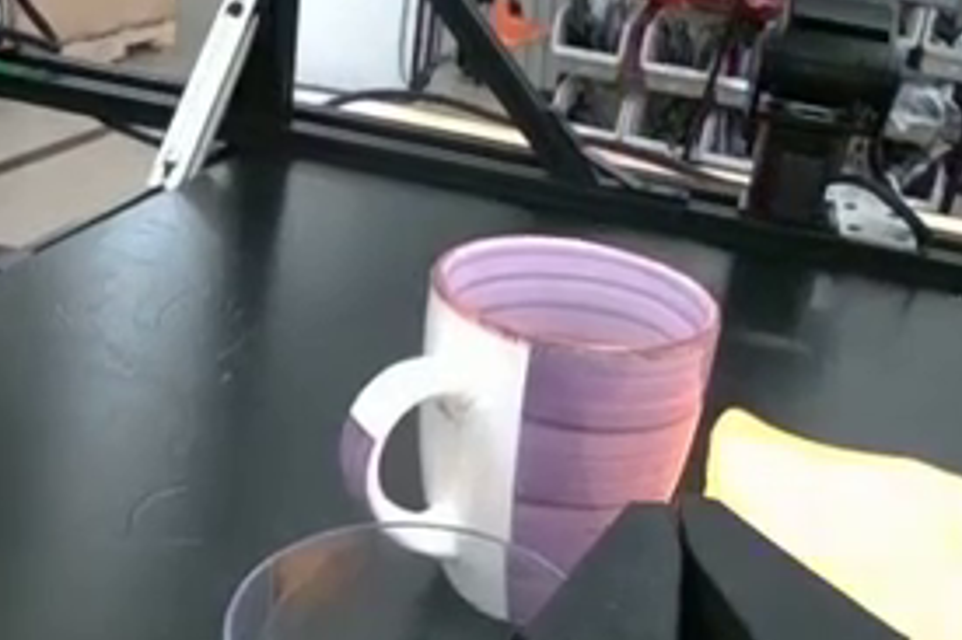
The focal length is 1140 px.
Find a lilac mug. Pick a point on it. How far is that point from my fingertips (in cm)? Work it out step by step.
Where the fingertips would meet: at (668, 548), depth ≈ 10.9 cm
Lilac mug: at (557, 375), depth ≈ 30.2 cm
Ahead = object depth - fingertip depth = 30.2 - 10.9 = 19.3 cm
Right of the fingertips ≈ -1.0 cm
Down from the fingertips ≈ -1.3 cm
Straight-line distance = √(ahead² + right² + down²) = √(19.3² + (-1.0)² + (-1.3)²) = 19.4 cm
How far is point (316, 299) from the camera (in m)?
0.550
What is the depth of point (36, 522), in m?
0.360
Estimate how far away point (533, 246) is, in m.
0.365
